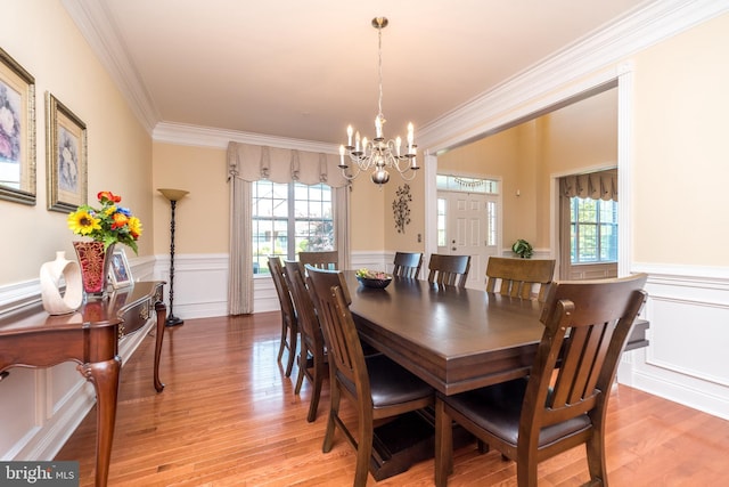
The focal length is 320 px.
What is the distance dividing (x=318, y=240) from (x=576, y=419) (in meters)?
4.47

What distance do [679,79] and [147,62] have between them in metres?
4.11

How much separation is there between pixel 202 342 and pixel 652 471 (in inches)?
143

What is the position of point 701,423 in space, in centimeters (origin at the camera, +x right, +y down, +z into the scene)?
(200, 107, 192)

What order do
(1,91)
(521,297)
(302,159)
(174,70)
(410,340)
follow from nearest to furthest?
(410,340) < (1,91) < (521,297) < (174,70) < (302,159)

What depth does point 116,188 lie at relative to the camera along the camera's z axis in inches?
112

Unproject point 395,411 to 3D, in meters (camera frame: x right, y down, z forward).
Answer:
(0.13, 0.70, 1.36)

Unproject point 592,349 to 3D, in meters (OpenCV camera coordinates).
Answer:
(0.75, 0.35, 1.06)

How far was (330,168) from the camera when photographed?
5270 mm

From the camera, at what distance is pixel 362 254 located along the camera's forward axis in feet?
18.3

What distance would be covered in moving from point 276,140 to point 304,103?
4.57ft

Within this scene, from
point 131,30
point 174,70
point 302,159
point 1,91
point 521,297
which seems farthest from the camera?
point 302,159

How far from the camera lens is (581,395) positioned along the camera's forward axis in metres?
1.14

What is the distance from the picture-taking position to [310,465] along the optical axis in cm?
158

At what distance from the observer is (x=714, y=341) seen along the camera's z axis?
2.05 meters

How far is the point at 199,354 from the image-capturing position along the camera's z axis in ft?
10.2

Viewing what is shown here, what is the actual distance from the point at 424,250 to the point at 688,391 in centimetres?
295

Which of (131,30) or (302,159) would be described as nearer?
(131,30)

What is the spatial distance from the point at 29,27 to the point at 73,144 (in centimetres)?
65

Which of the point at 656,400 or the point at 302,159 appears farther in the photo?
the point at 302,159

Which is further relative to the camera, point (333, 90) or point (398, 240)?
point (398, 240)

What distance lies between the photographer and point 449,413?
1.31 metres

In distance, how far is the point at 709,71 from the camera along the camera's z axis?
204 centimetres
